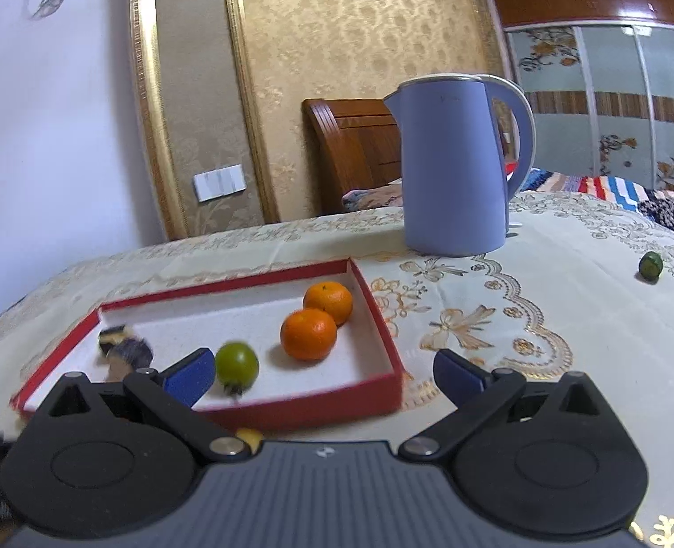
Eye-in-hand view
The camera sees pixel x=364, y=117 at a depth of 1.34m.
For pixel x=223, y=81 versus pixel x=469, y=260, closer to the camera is pixel x=469, y=260.
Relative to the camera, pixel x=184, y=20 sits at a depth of 0.79m.
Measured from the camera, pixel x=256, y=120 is 1.05m away.
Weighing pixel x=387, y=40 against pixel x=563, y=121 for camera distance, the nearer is pixel x=387, y=40.
